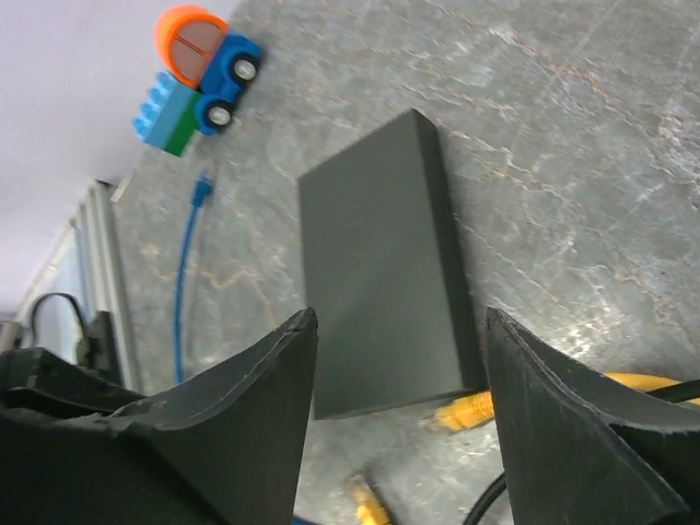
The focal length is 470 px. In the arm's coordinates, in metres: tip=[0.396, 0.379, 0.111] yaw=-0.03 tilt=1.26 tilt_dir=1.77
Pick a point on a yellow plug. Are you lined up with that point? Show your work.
Yellow plug: pixel (370, 500)
Going straight down, the gripper lands at: (520, 350)
Offset right in the picture ≈ -0.088 m
Offset up in the picture ≈ -0.073 m
Picture right, in the arm's axes = (cos(yaw), sin(yaw)) = (cos(-0.03), sin(-0.03)) = (1.000, -0.030)
Picture up, in the arm's axes = (-sin(yaw), cos(yaw)) = (0.030, 1.000)
Move = offset right * picture right + offset up * picture up = -0.088 * (1.000, -0.030) + (-0.073) * (0.030, 1.000) = (-0.090, -0.070) m
Target = tip + move = (0.396, 0.379) + (-0.090, -0.070) = (0.306, 0.309) m
Distance to move = sqrt((-0.090)^2 + (-0.070)^2) = 0.114 m
Lined up (within 0.02 m)? 0.114 >= 0.02, so no
